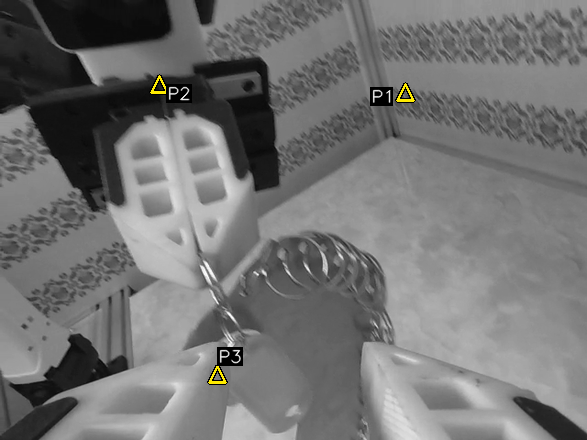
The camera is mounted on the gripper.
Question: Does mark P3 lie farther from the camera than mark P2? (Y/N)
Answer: N.

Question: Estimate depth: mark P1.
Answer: Roughly 80.5 cm.

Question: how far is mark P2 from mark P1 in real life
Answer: Roughly 76.0 cm.

